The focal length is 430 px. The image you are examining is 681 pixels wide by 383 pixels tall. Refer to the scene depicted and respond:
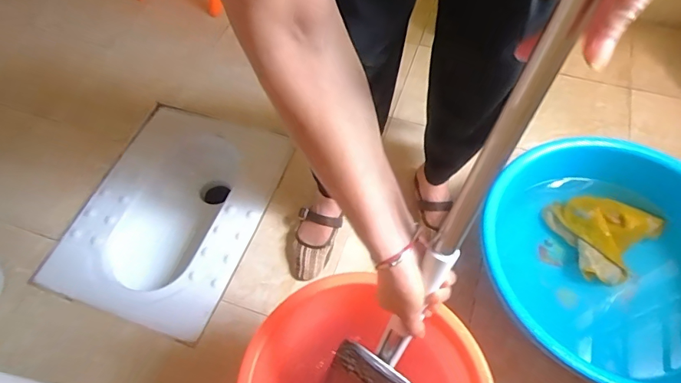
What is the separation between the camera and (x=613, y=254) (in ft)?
2.90

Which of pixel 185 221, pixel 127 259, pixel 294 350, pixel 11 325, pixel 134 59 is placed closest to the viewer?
pixel 294 350

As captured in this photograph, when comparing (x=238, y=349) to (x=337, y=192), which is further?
(x=238, y=349)

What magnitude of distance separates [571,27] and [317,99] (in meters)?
0.17

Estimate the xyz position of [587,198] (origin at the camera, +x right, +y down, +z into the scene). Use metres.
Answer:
(0.549, 0.016, 0.959)

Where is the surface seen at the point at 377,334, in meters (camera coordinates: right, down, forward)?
(0.060, 0.230, 0.697)

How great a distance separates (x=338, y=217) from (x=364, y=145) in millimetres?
600

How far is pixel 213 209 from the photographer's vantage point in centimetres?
123.5

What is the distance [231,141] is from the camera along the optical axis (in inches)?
45.13

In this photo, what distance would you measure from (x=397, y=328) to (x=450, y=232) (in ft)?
0.54

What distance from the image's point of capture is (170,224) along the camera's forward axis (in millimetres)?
1137

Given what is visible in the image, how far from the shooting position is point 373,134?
35.8 cm

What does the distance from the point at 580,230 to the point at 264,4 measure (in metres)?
0.86

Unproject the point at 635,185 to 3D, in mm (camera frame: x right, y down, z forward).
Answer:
(638, -12, 936)

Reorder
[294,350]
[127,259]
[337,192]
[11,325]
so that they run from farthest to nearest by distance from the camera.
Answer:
[127,259] → [11,325] → [294,350] → [337,192]

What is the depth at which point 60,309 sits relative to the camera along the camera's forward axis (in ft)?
2.96

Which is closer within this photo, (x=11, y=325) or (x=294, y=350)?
(x=294, y=350)

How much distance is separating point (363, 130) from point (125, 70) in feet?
4.43

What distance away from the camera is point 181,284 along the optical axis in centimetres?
94.4

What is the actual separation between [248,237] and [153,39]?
35.36 inches

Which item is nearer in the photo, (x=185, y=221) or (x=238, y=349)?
(x=238, y=349)

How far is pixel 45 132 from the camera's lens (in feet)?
4.68

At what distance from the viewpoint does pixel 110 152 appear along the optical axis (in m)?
1.64
